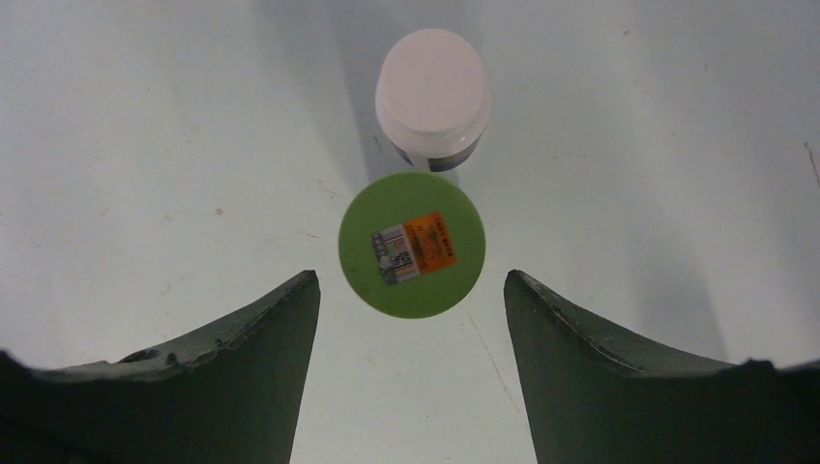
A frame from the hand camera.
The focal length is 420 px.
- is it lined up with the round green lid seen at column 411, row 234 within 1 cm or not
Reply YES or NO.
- NO
